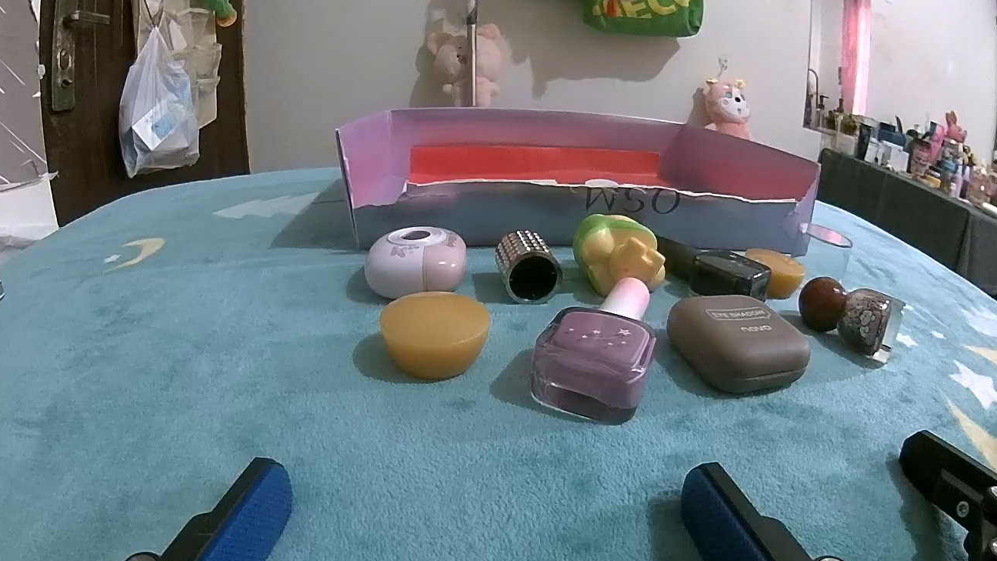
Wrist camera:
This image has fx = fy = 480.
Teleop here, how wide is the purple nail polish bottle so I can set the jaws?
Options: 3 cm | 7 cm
3 cm
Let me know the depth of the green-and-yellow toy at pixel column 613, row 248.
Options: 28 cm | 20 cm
20 cm
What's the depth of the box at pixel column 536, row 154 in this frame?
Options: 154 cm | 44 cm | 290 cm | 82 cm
44 cm
